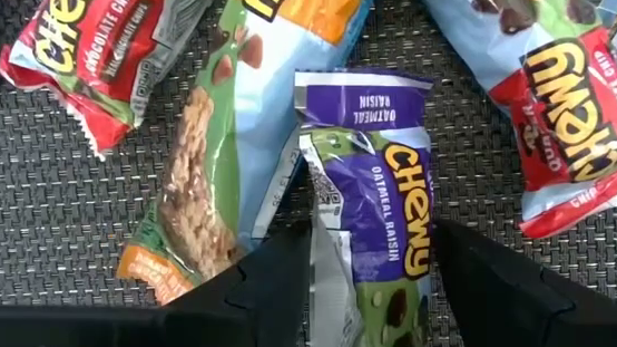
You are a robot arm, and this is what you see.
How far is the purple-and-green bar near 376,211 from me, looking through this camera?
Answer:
8.3 centimeters.
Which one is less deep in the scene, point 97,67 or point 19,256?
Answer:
Point 97,67 is nearer.
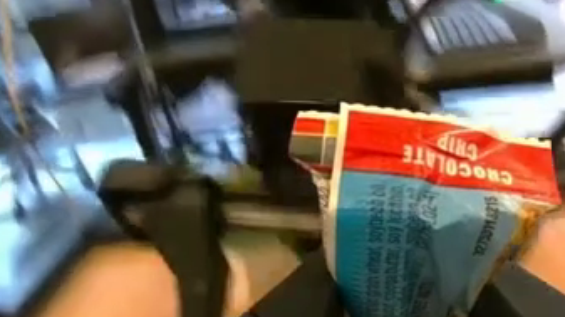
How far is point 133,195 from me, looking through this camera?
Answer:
24.2 centimeters.
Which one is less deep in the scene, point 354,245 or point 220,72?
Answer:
Point 354,245 is nearer.
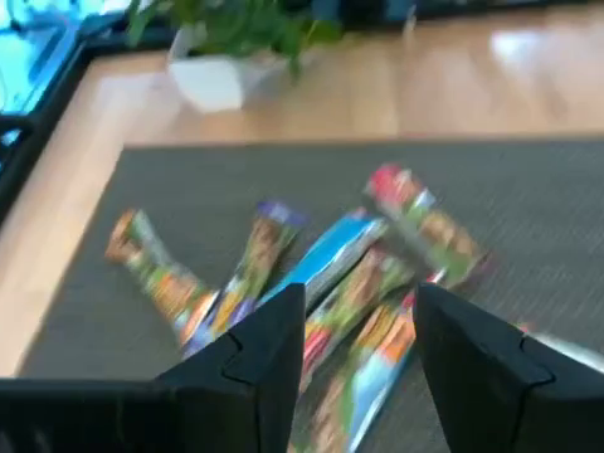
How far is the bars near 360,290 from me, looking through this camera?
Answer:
27.7 centimeters.
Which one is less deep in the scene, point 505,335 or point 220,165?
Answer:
Point 505,335 is nearer.
